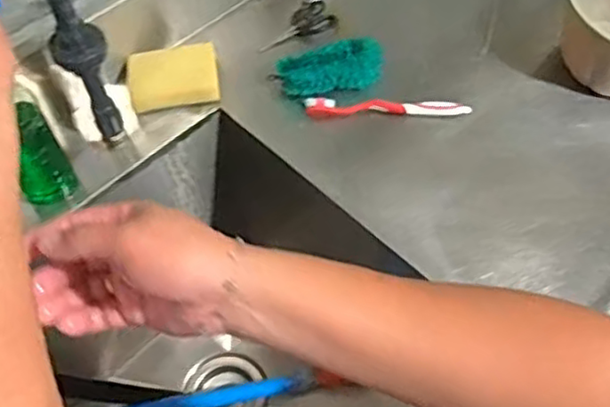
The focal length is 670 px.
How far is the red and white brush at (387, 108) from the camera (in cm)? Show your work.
Edges: (303, 107), (471, 108)
True size across the view: about 19.4 cm
Apparent size = sqrt((471 - 303)^2 + (108 - 107)^2) = 168 px
Depth = focal length * true size / apparent size = 670 * 19.4 / 168 = 77.4 cm
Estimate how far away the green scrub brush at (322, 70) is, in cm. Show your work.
Edges: (274, 77), (383, 60)
True size across the view: about 13.0 cm
Apparent size = sqrt((383 - 274)^2 + (77 - 60)^2) = 110 px
Depth = focal length * true size / apparent size = 670 * 13.0 / 110 = 79.2 cm
